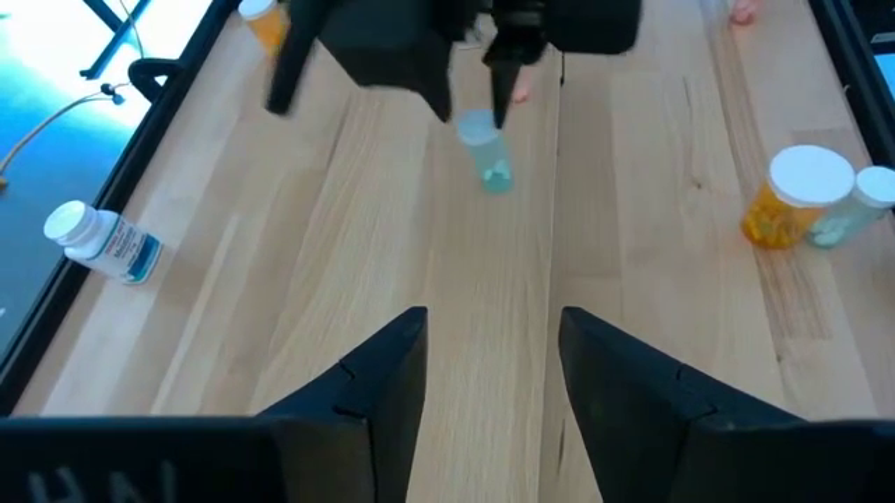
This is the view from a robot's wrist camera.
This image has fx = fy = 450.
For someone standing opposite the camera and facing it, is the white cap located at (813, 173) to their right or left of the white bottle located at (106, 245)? left
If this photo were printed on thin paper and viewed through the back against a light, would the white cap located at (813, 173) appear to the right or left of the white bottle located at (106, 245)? left
